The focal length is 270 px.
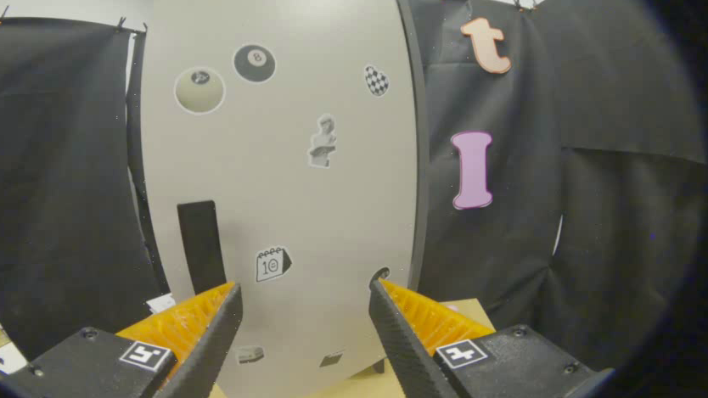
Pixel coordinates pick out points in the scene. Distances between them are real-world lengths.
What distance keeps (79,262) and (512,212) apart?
64.34 inches

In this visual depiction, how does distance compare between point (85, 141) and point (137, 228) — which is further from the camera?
point (137, 228)

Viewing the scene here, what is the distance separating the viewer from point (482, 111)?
86.0 centimetres

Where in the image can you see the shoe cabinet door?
[289, 150]

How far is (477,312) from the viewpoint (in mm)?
779

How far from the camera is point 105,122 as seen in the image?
665mm

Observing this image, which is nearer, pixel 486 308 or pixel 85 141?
pixel 85 141

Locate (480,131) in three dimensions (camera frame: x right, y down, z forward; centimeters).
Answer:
(46.3, -25.7, 87.6)

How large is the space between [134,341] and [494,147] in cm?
104.3

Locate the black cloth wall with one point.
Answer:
(26, 193)

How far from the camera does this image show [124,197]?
2.564 feet

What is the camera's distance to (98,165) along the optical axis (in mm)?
662

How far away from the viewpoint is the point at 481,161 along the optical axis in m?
0.897

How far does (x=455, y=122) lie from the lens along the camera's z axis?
0.884 meters

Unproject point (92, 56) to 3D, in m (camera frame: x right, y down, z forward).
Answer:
(-0.960, -0.621, 0.512)

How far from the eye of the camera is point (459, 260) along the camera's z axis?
98.0 centimetres

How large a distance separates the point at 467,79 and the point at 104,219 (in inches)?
58.24

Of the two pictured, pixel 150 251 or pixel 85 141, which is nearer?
pixel 85 141

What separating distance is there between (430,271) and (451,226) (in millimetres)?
215
